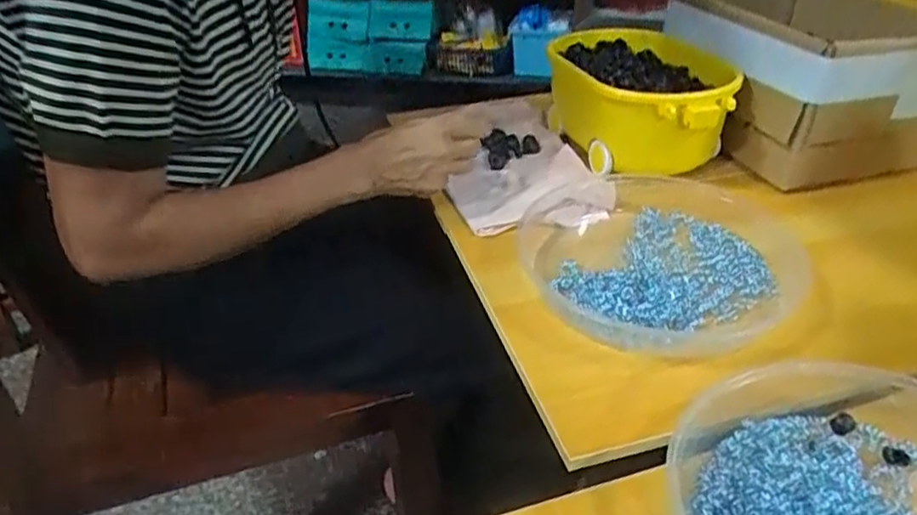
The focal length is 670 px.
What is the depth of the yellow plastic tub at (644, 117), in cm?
79.0
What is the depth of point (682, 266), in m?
0.587
